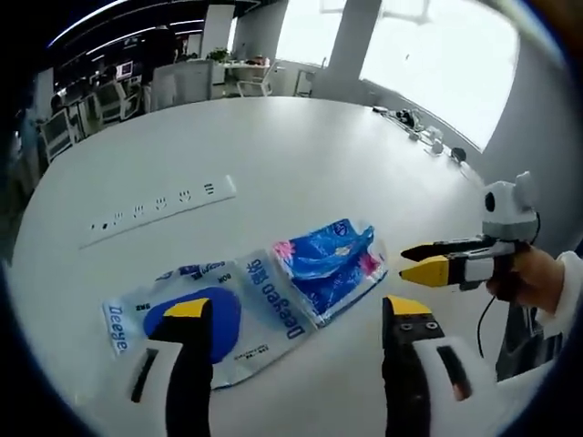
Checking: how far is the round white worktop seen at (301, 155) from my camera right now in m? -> 0.407
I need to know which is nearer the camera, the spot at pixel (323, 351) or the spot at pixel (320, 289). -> spot at pixel (323, 351)
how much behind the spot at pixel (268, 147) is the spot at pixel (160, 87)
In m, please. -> 0.403
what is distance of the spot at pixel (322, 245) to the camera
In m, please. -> 0.244
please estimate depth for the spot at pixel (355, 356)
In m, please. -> 0.160
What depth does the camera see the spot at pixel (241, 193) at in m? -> 0.292
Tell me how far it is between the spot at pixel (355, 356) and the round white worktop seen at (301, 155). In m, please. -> 0.381
